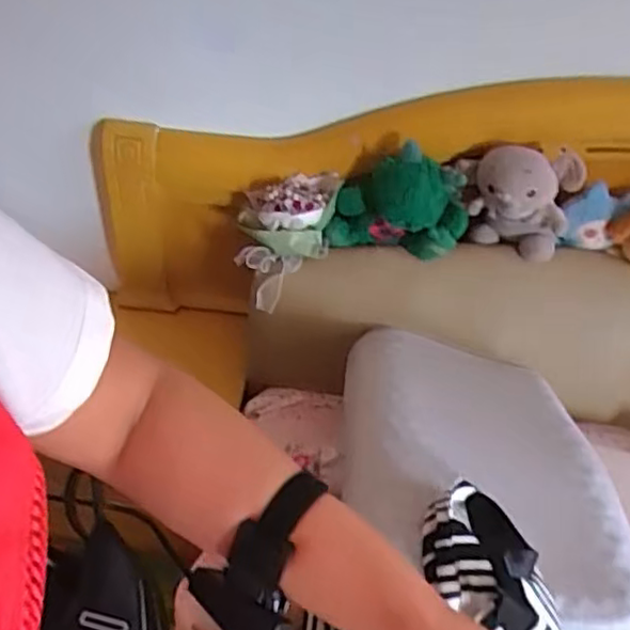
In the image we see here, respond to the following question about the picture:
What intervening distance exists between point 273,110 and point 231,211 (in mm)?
265

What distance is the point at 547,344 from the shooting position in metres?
1.413

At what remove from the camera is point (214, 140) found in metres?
1.241

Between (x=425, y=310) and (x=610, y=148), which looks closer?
(x=610, y=148)

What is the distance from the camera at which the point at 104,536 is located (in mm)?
428

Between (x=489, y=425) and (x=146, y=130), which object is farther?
(x=146, y=130)

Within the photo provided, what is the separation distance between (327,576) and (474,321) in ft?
3.578

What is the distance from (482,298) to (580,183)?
331 millimetres

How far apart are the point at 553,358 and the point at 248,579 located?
3.729 ft

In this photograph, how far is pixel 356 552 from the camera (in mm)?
397

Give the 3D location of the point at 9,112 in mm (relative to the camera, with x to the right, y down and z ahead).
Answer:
(-589, -390, 1305)

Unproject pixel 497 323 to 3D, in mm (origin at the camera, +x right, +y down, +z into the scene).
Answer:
(378, 16, 1418)

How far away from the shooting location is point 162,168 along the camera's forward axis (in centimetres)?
129.4

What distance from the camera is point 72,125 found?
50.56 inches

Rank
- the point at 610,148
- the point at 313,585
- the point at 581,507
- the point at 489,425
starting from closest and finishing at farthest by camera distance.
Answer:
the point at 313,585 → the point at 581,507 → the point at 489,425 → the point at 610,148

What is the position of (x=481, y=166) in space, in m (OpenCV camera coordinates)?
(0.288, -0.259, 1.176)

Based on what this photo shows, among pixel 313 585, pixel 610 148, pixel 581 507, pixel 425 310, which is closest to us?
pixel 313 585

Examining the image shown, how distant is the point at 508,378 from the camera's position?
1147 millimetres

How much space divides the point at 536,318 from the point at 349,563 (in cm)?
108.3

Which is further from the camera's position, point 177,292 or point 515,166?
point 177,292

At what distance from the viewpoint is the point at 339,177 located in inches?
47.24

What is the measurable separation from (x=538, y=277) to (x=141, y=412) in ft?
3.392

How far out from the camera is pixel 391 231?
3.974 feet
